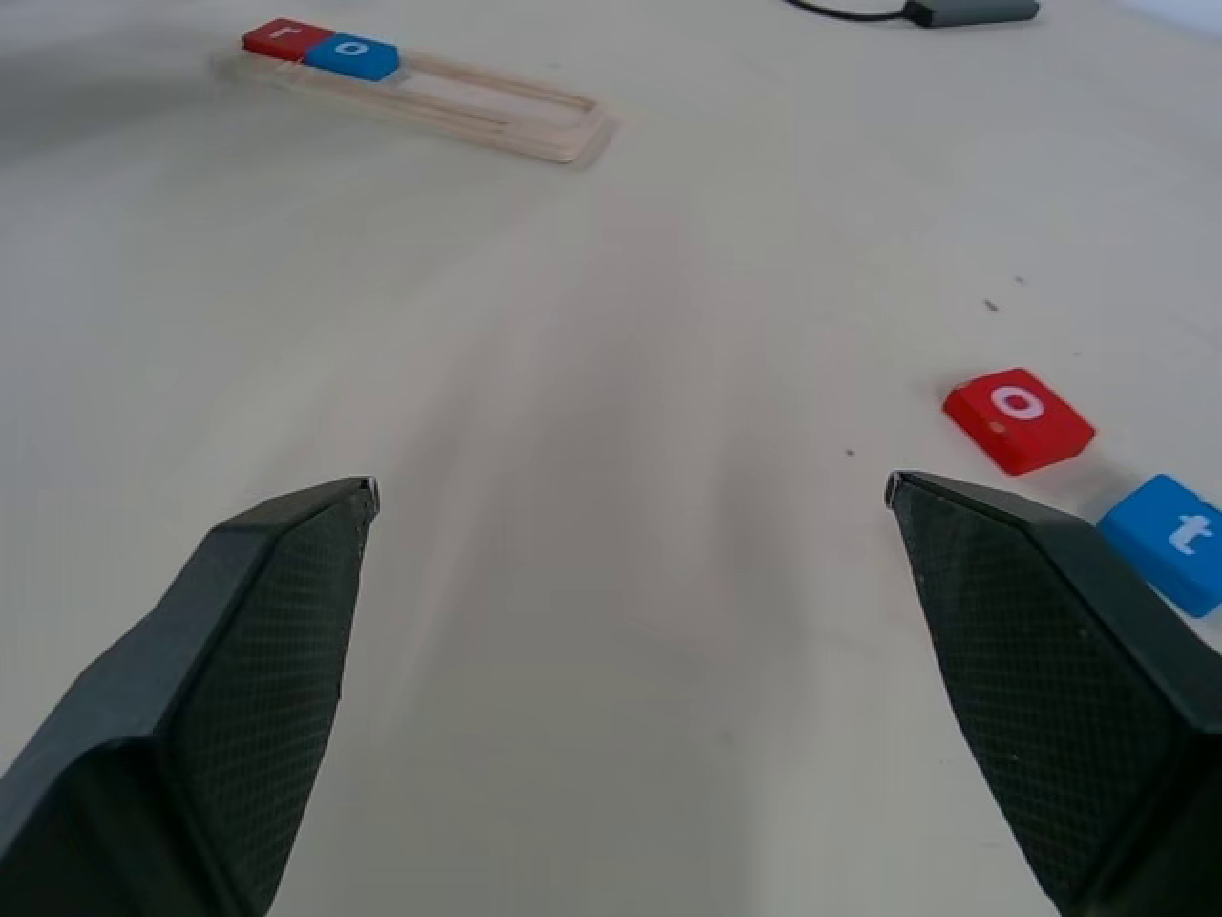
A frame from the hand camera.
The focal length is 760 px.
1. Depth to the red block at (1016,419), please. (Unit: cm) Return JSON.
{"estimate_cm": 21.2}
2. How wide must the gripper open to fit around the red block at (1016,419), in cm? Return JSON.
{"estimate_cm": 3.2}
